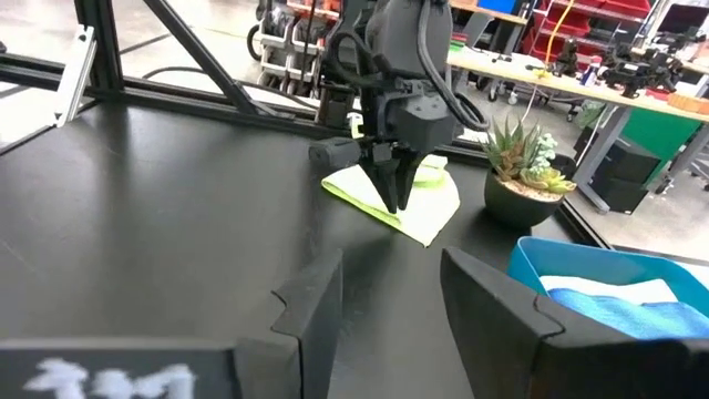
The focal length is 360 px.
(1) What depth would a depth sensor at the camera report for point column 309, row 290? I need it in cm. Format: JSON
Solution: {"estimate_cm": 7.6}
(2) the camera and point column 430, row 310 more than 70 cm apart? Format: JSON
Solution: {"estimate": false}
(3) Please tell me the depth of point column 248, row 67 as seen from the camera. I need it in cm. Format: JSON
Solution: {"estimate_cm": 286.7}
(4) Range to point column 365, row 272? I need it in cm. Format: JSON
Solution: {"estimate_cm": 36.1}
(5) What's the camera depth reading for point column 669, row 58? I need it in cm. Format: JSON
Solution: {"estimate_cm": 224.3}
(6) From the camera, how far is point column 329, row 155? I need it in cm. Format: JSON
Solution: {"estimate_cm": 33.4}
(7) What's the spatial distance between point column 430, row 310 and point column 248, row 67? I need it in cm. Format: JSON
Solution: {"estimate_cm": 294.1}
